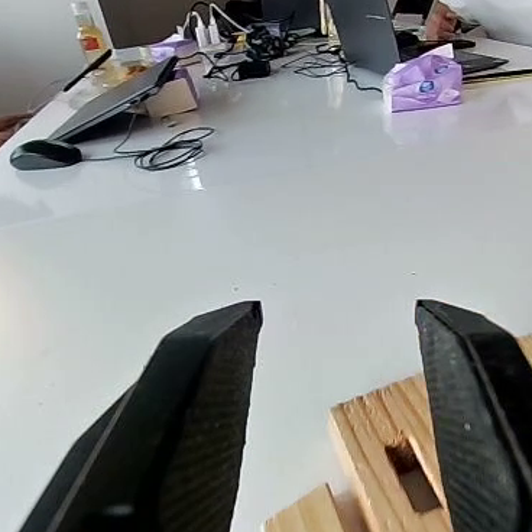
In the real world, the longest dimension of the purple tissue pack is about 12.5cm.
